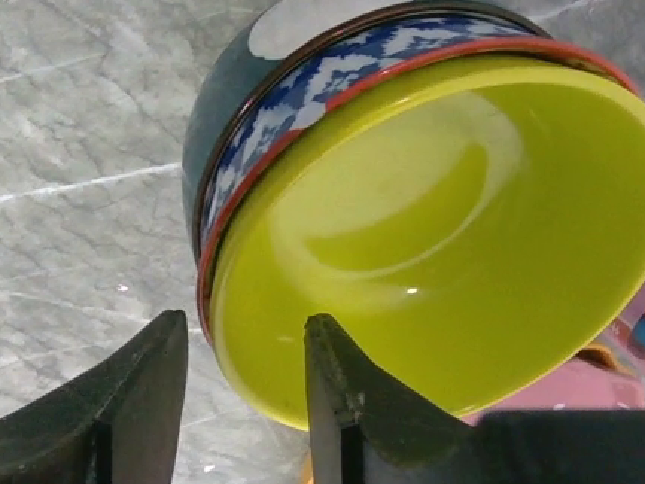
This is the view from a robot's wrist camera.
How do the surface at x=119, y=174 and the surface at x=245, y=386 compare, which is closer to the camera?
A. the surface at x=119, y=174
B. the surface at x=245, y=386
B
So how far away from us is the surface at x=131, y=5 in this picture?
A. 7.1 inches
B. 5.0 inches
A
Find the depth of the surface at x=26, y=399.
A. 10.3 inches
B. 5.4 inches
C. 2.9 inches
A
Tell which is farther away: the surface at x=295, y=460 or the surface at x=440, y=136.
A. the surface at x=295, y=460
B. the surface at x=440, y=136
A
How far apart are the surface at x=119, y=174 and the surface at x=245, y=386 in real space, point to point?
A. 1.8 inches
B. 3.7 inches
B
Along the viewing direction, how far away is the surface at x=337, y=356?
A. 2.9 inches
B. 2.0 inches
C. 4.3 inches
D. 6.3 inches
C
